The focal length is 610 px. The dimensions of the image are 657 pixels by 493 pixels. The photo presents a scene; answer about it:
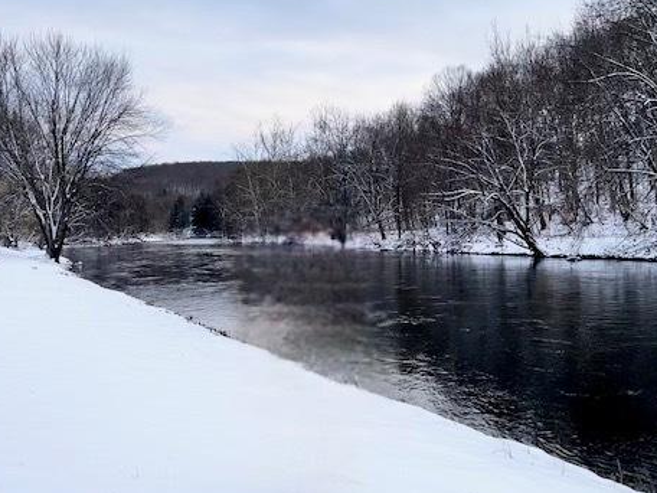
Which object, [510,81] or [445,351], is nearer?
[445,351]

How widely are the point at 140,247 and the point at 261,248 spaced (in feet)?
233

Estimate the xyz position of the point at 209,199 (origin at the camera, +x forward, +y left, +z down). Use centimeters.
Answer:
(945, 185, -73)

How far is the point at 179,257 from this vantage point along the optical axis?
46842 millimetres

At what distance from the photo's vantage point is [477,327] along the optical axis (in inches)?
619

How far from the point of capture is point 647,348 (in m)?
12.9

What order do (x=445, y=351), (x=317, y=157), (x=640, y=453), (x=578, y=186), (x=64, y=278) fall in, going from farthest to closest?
(x=578, y=186) → (x=64, y=278) → (x=445, y=351) → (x=640, y=453) → (x=317, y=157)

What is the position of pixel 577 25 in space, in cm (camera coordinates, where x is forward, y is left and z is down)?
(4316, -1793, -1594)

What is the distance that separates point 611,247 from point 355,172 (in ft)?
89.7

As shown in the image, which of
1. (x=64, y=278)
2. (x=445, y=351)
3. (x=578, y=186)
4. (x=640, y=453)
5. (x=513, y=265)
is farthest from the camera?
(x=578, y=186)

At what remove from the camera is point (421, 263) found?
35.0 metres

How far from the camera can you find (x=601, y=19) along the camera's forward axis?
30.5m

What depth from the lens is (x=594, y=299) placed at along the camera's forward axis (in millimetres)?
19343

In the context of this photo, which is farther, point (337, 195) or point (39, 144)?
point (39, 144)

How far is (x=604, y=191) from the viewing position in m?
44.6

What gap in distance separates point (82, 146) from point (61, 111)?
2.43m

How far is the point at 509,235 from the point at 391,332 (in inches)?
1253

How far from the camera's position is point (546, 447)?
26.5ft

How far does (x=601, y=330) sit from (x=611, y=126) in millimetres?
26658

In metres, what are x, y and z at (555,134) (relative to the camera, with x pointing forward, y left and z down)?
(43.08, -16.17, -7.96)

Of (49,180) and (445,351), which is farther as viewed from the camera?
(49,180)

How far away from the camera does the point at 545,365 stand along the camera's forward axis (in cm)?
1202

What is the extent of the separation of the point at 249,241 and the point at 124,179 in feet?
125
